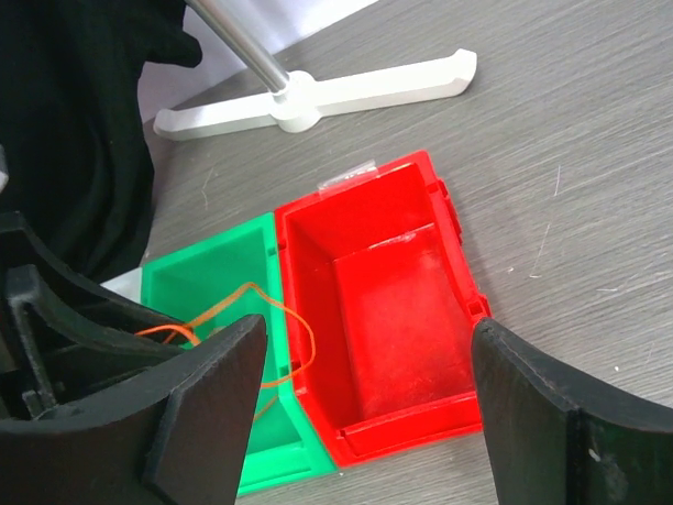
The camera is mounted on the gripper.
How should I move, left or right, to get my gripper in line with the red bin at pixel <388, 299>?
Right
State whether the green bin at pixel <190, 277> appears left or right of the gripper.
Left
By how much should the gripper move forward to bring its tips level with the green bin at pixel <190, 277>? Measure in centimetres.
Roughly 16.1 centimetres
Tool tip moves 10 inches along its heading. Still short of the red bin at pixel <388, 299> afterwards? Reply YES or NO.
NO
